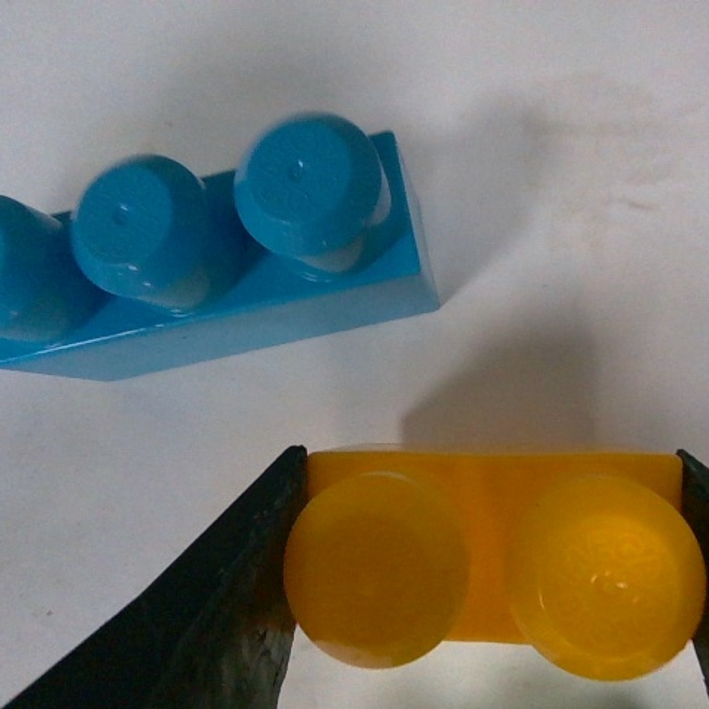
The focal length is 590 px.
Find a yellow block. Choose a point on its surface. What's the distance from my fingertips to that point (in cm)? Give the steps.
Where the fingertips would meet: pixel (488, 470), depth: about 10.2 cm
Yellow block: pixel (563, 553), depth: about 7.6 cm
Ahead = object depth - fingertip depth = 7.6 - 10.2 = -2.6 cm
Right of the fingertips: about 0.7 cm
Down from the fingertips: about 0.6 cm
Total distance = sqrt(ahead^2 + right^2 + down^2) = sqrt((-2.6)^2 + 0.7^2 + 0.6^2) = 2.8 cm
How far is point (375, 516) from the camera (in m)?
0.08
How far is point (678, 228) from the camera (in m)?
0.15
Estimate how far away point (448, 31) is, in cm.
16.8
